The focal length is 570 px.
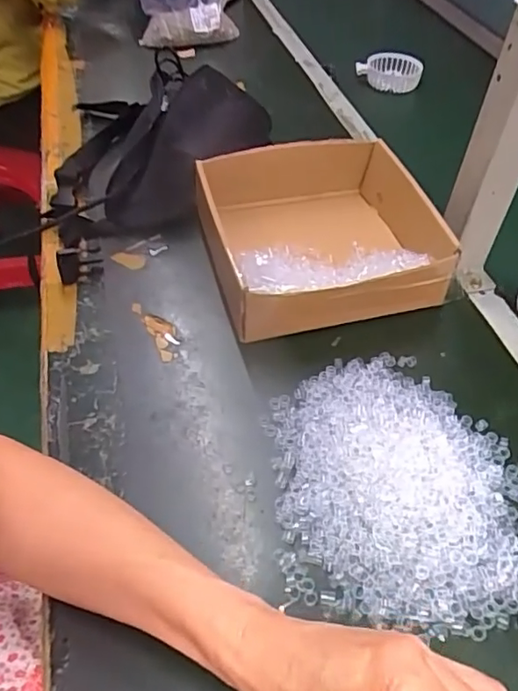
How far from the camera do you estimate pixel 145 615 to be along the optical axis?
310mm

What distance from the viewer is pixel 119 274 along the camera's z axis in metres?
0.572

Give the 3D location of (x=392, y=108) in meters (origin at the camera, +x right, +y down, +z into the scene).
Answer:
(0.225, -0.399, 0.950)

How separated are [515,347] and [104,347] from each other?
1.224 feet

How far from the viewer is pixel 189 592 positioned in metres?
0.304

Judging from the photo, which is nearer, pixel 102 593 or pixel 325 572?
pixel 102 593

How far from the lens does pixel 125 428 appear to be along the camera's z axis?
1.477 feet

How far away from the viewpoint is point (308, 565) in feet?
1.251

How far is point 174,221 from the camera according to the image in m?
0.594

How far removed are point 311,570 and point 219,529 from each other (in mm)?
68

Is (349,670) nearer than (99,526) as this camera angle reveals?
Yes

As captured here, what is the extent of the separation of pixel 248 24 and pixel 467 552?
3.137 feet

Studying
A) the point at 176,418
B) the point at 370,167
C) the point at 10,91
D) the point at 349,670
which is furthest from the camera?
the point at 10,91

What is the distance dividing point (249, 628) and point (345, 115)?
71.2 centimetres

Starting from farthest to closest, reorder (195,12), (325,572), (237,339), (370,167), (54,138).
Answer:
1. (195,12)
2. (54,138)
3. (370,167)
4. (237,339)
5. (325,572)

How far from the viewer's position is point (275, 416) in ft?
1.494

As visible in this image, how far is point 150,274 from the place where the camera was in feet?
1.866

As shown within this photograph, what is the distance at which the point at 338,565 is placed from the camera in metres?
0.375

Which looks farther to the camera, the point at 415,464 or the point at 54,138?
the point at 54,138

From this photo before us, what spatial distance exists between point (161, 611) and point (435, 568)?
0.569ft

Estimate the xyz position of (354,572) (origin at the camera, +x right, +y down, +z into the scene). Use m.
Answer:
(0.062, 0.147, 0.371)

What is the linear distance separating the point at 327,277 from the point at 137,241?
21.4cm

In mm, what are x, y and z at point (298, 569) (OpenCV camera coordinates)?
(26, 147, 377)
